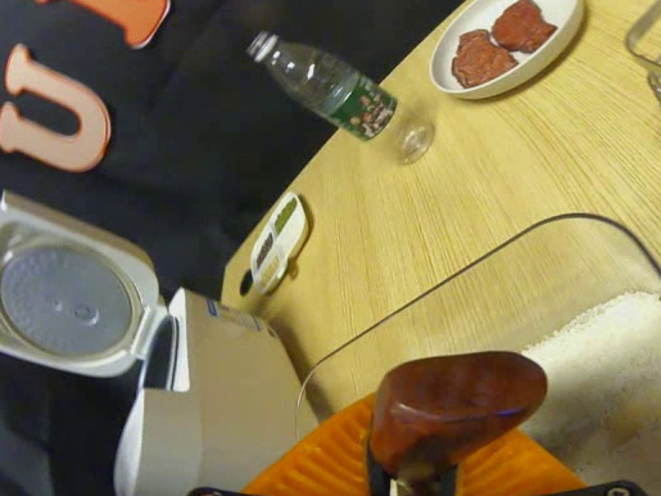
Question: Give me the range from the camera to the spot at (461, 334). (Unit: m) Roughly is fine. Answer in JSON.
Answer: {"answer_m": 0.28}

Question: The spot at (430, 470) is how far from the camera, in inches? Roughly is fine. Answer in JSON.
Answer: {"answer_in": 3}

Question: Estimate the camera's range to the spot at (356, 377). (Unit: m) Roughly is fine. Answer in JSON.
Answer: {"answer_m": 0.36}

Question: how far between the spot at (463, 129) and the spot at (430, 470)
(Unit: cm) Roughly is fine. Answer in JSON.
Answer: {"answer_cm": 36}

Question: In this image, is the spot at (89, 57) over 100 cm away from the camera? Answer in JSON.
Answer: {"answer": false}

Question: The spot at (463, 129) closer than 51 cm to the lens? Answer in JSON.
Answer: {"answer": true}

